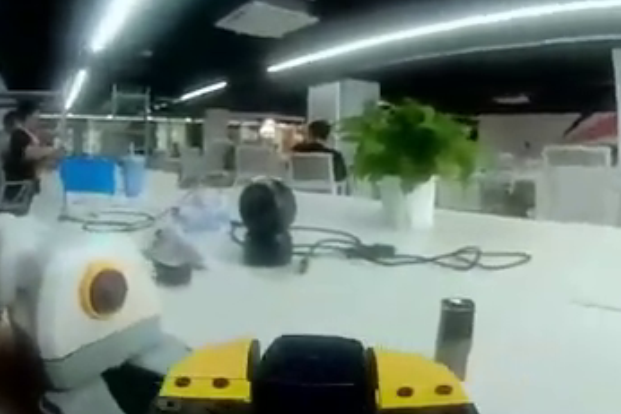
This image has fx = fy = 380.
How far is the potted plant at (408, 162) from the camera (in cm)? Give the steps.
True span ~ 26.0 cm
Opposite edges: (373, 180), (469, 132)
Span in pixels = sqrt((469 - 373)**2 + (180 - 132)**2) = 107 px
Distance from the camera = focal length * true span / span in pixels = 380 * 26.0 / 107 = 92.3 cm
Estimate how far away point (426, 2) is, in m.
3.600
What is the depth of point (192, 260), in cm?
54.8
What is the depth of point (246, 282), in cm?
50.9
